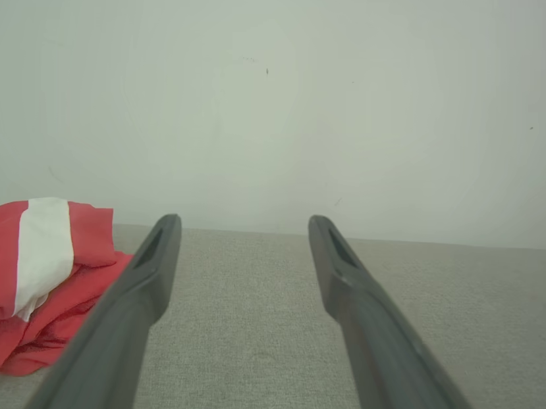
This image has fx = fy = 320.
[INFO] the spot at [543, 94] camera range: 68.9 centimeters
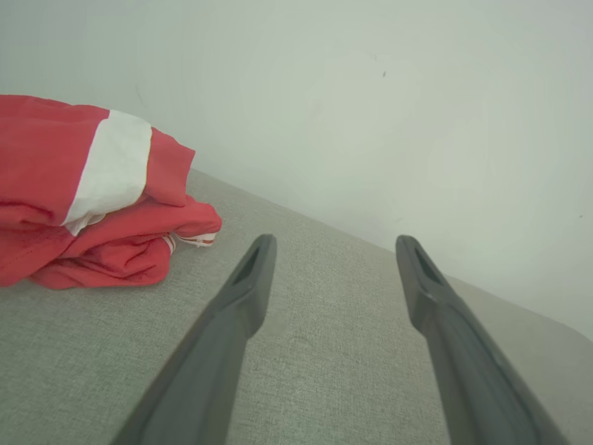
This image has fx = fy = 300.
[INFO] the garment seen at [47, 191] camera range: 19.7 centimeters
